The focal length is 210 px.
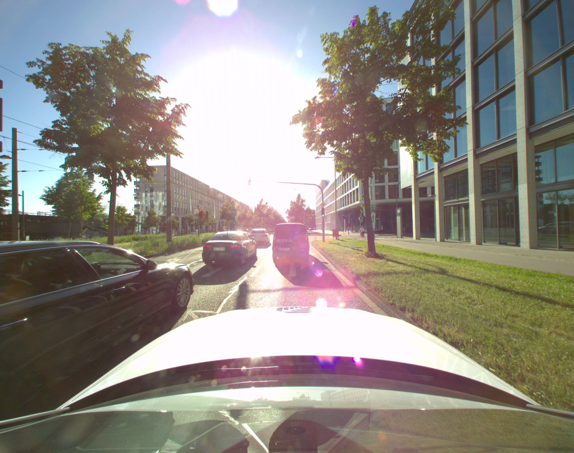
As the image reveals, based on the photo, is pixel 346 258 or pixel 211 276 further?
pixel 346 258

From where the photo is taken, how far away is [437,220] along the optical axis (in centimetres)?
2136

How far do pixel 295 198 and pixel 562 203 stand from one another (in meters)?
54.9

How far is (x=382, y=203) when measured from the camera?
49.1 metres

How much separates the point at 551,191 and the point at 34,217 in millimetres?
52076

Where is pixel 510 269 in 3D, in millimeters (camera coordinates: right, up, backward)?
(7618, -1530, -7471)

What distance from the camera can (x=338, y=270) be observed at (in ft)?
25.4

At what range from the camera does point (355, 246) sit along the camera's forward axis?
15.5m

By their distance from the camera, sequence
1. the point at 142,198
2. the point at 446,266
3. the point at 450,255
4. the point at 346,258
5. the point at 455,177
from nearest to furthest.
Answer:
the point at 446,266 → the point at 346,258 → the point at 450,255 → the point at 455,177 → the point at 142,198

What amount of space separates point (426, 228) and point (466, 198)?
30073mm

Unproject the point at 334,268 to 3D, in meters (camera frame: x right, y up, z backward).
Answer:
(1.64, -1.63, -8.20)

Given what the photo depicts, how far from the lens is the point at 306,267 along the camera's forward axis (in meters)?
8.33

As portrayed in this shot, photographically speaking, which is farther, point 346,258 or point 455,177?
point 455,177

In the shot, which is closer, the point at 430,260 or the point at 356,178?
the point at 430,260

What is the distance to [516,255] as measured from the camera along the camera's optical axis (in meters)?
10.8

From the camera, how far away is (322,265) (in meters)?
8.75

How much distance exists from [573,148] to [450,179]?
10741mm

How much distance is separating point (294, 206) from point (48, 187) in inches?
1958

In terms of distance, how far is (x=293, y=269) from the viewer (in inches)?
311

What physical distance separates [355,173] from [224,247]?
6911 millimetres

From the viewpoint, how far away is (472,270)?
22.8 feet

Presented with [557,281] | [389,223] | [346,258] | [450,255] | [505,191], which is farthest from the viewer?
[389,223]

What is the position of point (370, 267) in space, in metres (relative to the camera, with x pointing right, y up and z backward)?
(2.62, -1.38, -7.08)
